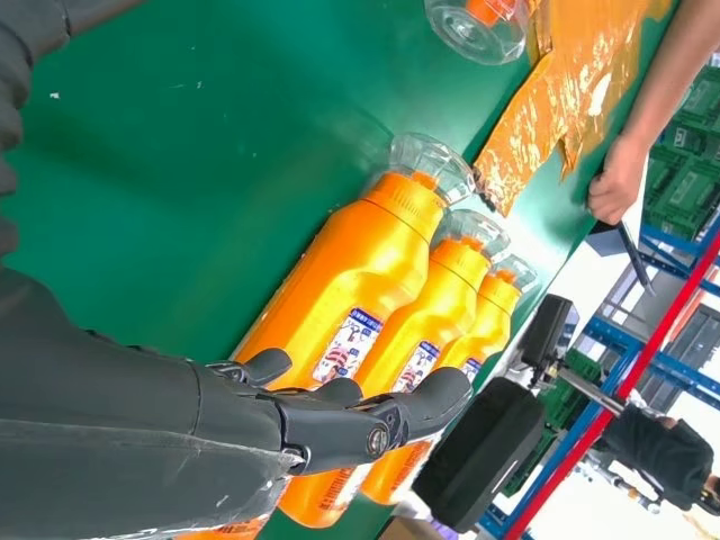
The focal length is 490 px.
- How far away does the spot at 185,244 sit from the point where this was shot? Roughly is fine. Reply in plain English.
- Measured from the camera, the spot at 185,244 is 26 centimeters away.
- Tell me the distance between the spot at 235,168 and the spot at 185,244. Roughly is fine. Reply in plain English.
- The direct distance between the spot at 235,168 and the spot at 185,244 works out to 5 centimeters.
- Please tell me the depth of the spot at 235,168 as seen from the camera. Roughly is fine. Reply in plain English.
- Relative to the camera, the spot at 235,168 sits at a depth of 26 centimeters.
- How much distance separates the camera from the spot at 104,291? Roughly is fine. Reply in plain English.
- In camera coordinates, the spot at 104,291 has a depth of 24 centimeters.
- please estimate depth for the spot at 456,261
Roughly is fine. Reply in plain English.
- The z-distance from the camera to the spot at 456,261 is 41 centimeters.
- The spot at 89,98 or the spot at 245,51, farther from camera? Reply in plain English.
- Checking the spot at 89,98 against the spot at 245,51, the farther from the camera turns out to be the spot at 245,51.
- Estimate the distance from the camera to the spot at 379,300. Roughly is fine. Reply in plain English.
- The distance between the lens and the spot at 379,300 is 30 centimeters.
